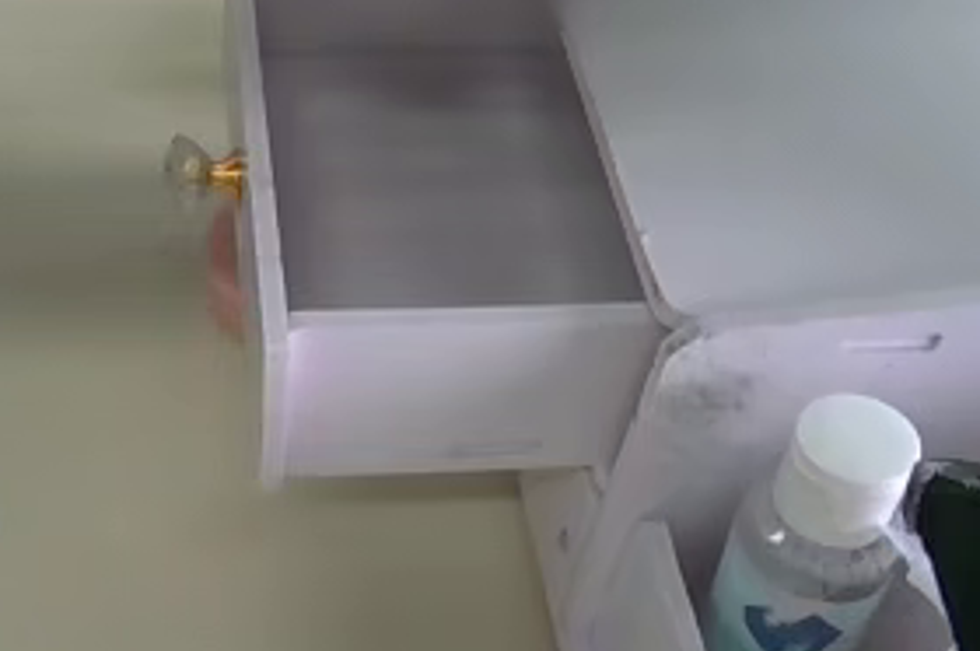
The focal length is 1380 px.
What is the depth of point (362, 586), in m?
0.35
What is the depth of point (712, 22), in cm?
32.0
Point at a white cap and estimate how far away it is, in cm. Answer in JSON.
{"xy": [845, 477], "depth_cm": 24.7}
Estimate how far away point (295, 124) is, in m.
0.35
